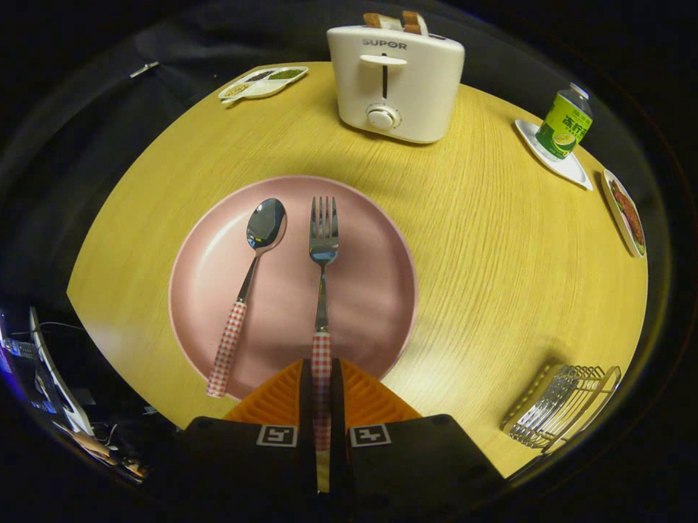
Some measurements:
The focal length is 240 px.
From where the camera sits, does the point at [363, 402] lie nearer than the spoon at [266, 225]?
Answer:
Yes.
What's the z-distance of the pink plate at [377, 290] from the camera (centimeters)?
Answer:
It's 18.2 centimeters away.
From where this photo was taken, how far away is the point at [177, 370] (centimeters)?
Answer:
That's 16.7 centimeters.
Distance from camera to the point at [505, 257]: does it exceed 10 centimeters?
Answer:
Yes.
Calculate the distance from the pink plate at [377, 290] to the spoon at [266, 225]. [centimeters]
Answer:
Straight line: 11.2 centimeters.
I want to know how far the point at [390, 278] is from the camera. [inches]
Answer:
That's 7.2 inches.
